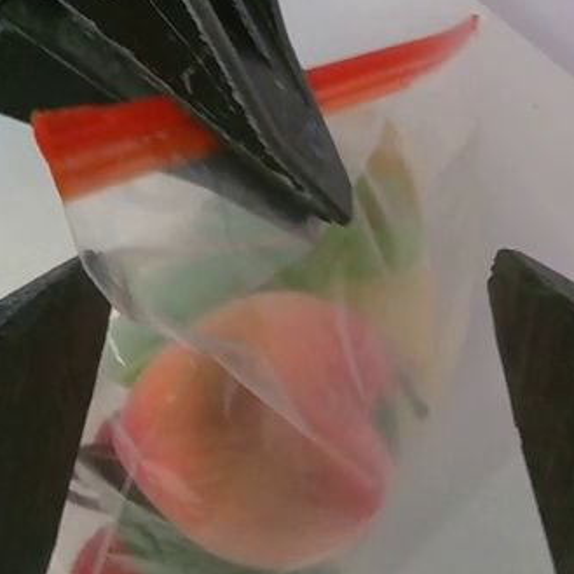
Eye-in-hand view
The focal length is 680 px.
**Question:** Side of the red-orange zip strip with respect to the end effector: left or right?
**Answer:** left

